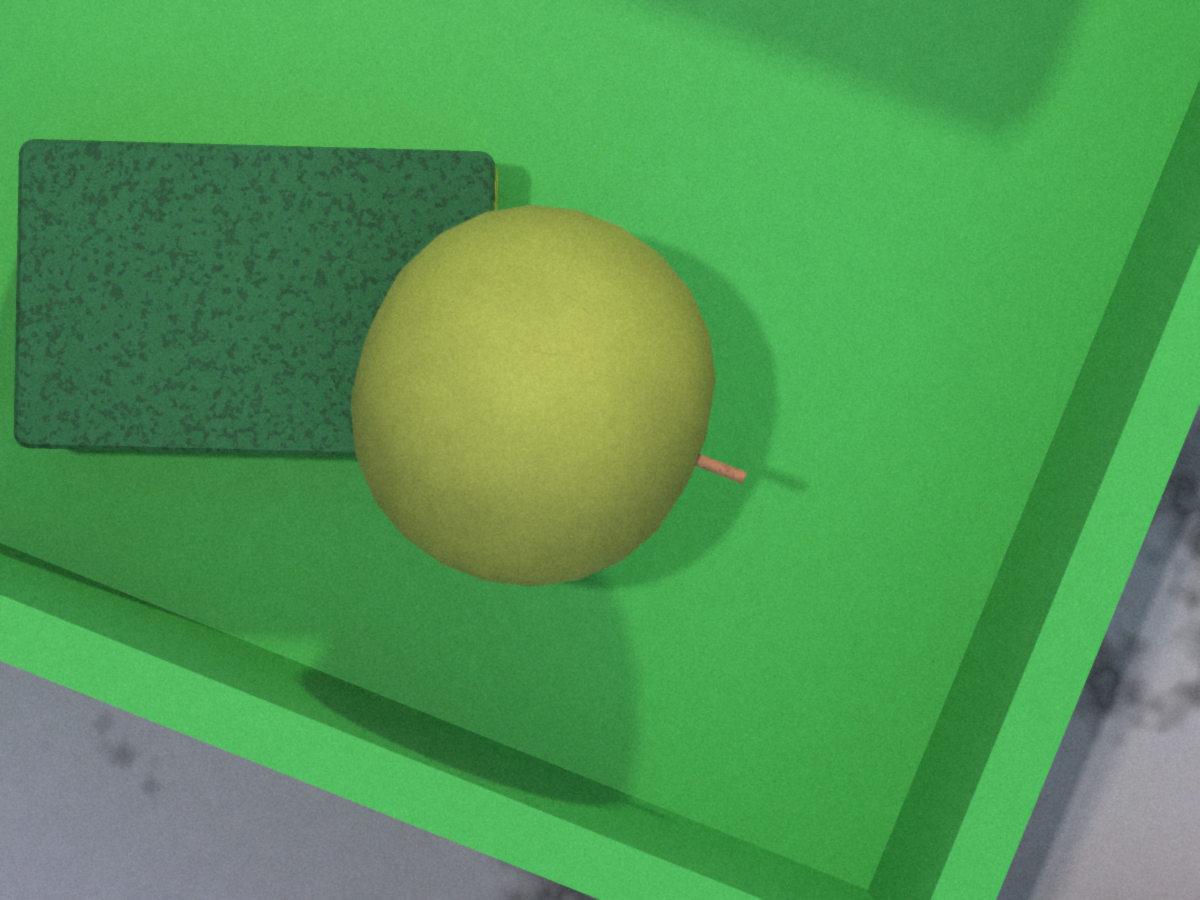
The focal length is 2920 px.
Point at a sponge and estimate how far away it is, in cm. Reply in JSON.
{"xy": [214, 287], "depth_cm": 61.3}
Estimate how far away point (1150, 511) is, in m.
0.586
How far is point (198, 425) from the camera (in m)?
0.614
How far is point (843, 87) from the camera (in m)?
0.653
